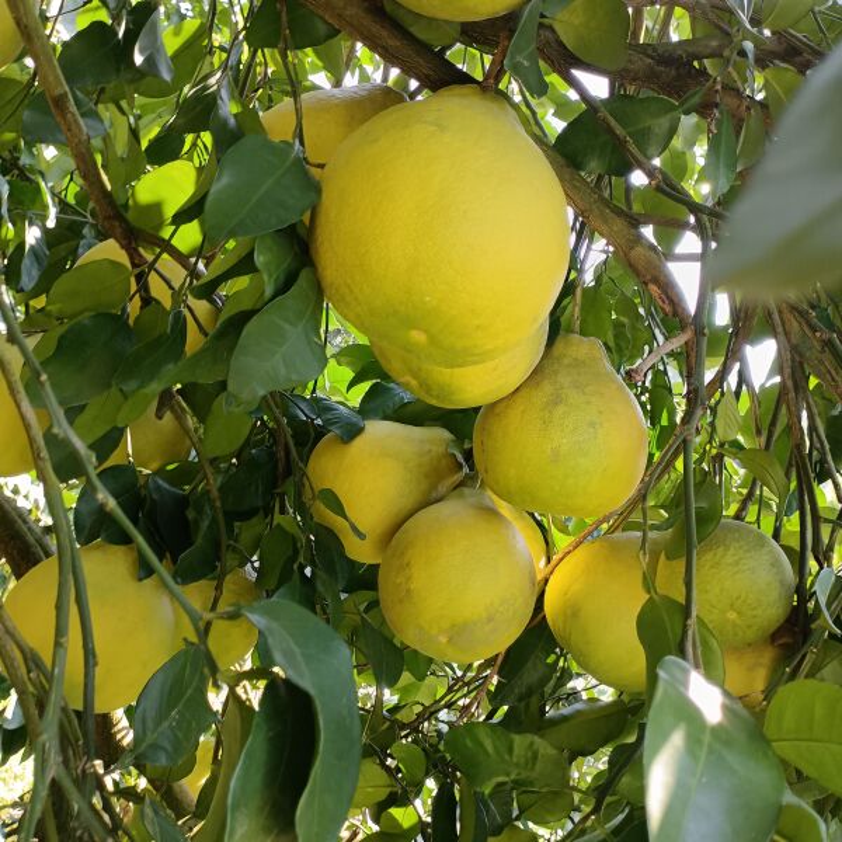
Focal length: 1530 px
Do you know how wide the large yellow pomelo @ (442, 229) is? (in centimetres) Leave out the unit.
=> 15.8
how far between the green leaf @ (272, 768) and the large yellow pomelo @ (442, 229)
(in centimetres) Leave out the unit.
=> 33.2
